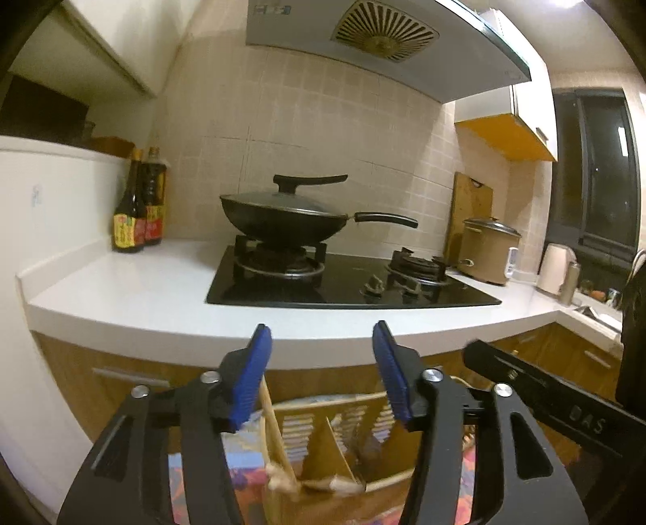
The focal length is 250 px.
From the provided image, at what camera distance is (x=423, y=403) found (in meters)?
0.068

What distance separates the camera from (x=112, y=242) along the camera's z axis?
1.591 feet

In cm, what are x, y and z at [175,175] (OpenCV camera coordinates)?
(-49.5, -31.2, 68.8)

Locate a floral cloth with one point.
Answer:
(246, 481)

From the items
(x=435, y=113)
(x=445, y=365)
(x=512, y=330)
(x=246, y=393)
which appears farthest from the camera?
(x=435, y=113)

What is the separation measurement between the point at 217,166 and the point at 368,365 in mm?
741

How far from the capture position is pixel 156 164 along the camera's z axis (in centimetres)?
55.8

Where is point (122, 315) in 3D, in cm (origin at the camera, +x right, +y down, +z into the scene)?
(-27.1, 6.5, 25.1)

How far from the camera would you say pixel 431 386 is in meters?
0.071

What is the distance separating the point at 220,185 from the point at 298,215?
447mm

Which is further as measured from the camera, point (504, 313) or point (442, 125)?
point (442, 125)

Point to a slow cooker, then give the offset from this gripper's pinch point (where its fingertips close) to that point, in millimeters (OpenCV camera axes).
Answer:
(489,250), offset (637, -100, 666)

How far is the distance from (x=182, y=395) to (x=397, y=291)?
521 millimetres

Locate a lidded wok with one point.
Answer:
(283, 218)

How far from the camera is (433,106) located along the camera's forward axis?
34.35 inches

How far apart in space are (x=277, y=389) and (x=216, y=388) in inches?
11.55

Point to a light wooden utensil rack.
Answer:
(323, 444)

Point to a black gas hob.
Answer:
(347,283)

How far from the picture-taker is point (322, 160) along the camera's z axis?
2.694ft

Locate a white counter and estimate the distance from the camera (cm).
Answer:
(121, 291), 31.1 cm

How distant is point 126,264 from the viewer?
42.3 cm

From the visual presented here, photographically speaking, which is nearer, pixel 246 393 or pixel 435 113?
pixel 246 393

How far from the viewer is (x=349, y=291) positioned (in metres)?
0.495
